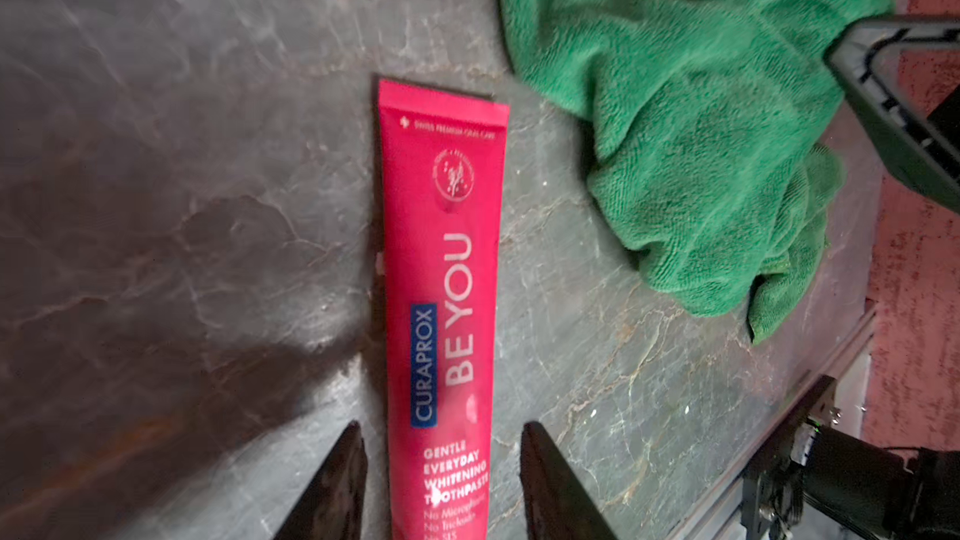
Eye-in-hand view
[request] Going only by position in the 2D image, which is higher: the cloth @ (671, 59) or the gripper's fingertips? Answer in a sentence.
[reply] In the 2D image, the cloth @ (671, 59) appears higher than the gripper's fingertips.
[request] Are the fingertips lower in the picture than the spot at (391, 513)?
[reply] No.
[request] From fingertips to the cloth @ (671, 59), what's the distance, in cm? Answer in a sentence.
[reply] The distance from the fingertips to the cloth @ (671, 59) is 13.0 centimeters.
